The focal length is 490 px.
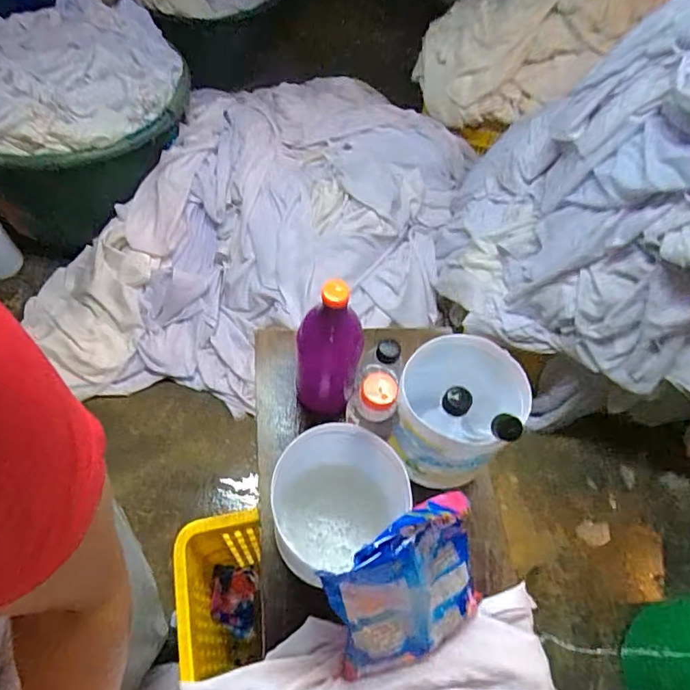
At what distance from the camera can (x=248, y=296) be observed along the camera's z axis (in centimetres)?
147.3

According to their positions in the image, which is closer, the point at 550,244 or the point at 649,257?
the point at 649,257

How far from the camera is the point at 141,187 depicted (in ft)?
4.750

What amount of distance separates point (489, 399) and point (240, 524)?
377 mm

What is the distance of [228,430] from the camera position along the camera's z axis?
139.7 centimetres

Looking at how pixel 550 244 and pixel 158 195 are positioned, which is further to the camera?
pixel 158 195

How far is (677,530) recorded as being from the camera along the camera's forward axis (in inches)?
52.53

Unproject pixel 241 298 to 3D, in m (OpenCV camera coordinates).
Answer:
(-0.311, -0.140, 1.477)

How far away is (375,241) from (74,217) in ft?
3.008

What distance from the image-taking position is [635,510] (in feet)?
4.432

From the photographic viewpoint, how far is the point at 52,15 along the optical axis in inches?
64.09

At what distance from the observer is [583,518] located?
1.320 meters

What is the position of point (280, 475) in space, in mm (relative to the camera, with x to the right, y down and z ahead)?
(-82, 166, 625)

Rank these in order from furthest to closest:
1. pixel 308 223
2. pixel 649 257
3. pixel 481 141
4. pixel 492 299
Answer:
pixel 481 141 → pixel 308 223 → pixel 492 299 → pixel 649 257

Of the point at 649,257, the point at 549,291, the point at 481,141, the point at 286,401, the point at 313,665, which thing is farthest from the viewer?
the point at 481,141

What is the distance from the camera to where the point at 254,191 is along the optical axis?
4.904 feet

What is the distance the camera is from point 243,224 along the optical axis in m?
1.491

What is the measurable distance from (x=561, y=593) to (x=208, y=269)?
50.82 inches

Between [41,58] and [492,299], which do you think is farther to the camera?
[41,58]

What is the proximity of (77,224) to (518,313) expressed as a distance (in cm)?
131.4

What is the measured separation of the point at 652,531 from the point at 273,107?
1.797 meters

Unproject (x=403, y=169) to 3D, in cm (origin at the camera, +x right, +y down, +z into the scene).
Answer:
(18.0, -55.0, 156.5)

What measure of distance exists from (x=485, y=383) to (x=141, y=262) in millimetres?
1156
